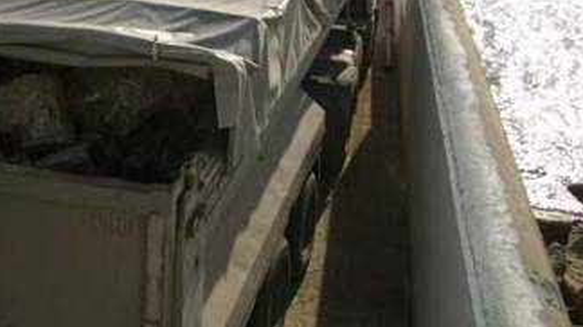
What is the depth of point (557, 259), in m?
7.822
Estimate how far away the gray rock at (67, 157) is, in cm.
457.4
